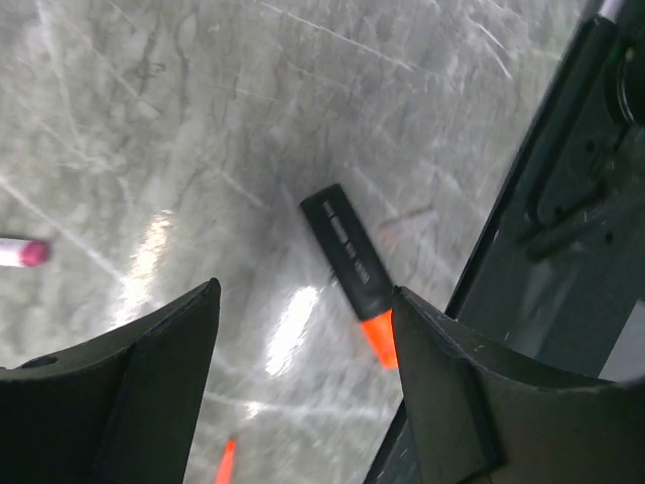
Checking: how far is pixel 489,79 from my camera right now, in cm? around 21.7 cm
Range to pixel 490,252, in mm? around 234 mm
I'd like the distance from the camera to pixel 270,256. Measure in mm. around 214 mm
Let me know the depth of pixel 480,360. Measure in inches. around 3.1 in
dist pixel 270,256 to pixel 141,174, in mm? around 77 mm
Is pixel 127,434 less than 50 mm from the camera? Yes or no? no
